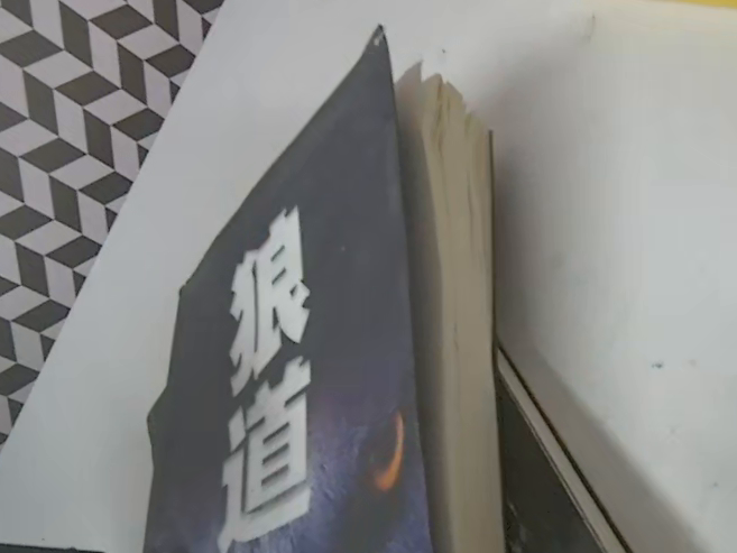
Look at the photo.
Looking through the camera, the black wolf-cover book located at <298, 491> is about 0.205m away.
In camera coordinates, the spot at pixel <388, 274> has a depth of 0.201m.
Depth comparison of the spot at pixel <613, 423> and the spot at pixel <379, 189>: the farther is the spot at pixel <379, 189>.
A straight line from the spot at pixel <51, 259> to the black wolf-cover book located at <298, 491> would be 0.508m long.
Of the spot at pixel <51, 259> and the spot at pixel <431, 108>, the lower depth value goes to the spot at pixel <431, 108>.
The spot at pixel <68, 11> lies at roughly 0.609m from the camera.
